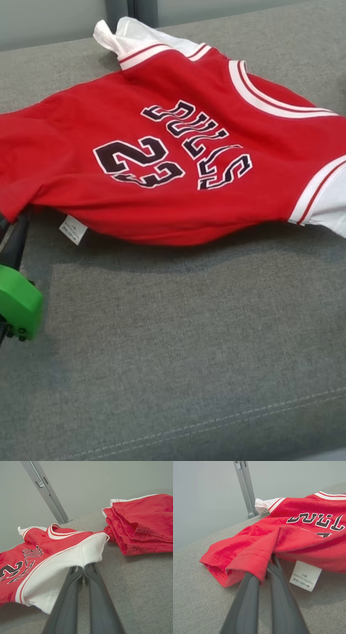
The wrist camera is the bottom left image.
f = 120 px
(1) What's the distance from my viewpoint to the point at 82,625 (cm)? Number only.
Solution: 15.5
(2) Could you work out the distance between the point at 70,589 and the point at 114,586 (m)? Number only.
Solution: 0.126
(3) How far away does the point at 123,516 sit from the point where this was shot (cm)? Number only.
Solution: 21.3
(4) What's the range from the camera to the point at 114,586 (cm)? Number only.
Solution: 17.8
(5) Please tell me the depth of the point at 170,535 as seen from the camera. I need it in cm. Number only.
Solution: 17.6
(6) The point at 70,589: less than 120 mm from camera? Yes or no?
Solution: Yes
